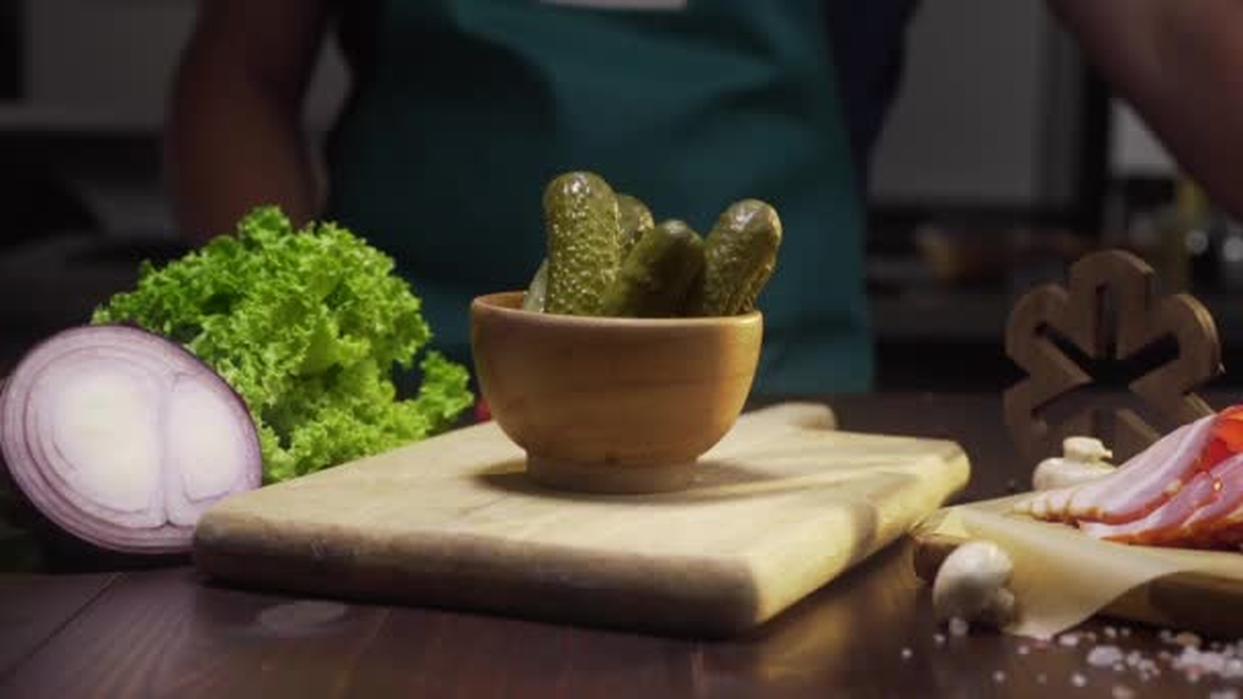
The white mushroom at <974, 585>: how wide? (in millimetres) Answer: 31
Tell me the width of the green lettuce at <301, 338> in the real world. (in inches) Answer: 6.4
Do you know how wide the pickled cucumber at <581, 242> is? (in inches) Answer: 1.2
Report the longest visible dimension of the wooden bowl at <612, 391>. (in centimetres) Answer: 11.2
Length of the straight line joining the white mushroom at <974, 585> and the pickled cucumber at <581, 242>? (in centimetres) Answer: 25.4
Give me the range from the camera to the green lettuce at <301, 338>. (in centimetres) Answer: 127.6
